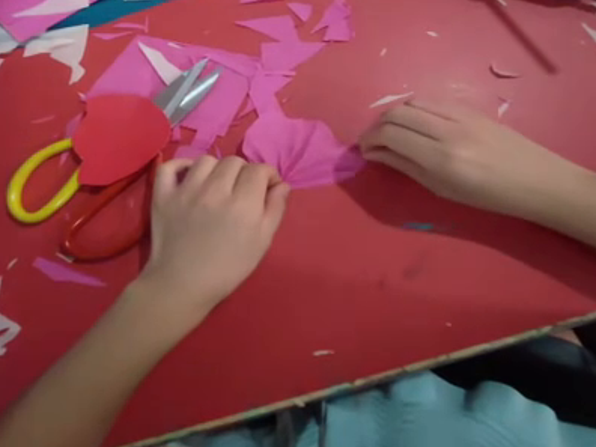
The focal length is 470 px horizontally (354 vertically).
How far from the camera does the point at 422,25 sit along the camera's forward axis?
35.2 centimetres

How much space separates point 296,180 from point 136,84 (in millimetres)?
160

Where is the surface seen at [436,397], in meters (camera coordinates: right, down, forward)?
(0.090, 0.149, 0.416)

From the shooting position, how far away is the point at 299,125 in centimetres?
33.5

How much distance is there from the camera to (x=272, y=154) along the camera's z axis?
33.2 centimetres

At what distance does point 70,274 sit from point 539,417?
1.086 feet

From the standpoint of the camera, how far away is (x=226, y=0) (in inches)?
13.77

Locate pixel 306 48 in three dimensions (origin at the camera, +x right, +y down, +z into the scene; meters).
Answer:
(0.011, -0.177, 0.346)

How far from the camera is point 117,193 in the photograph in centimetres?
33.3

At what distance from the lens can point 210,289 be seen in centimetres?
28.9

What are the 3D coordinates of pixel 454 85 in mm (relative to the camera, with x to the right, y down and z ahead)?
(116, -131, 348)

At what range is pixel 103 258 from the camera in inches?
13.12

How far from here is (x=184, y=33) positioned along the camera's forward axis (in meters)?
0.348

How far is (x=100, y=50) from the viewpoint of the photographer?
34.7cm
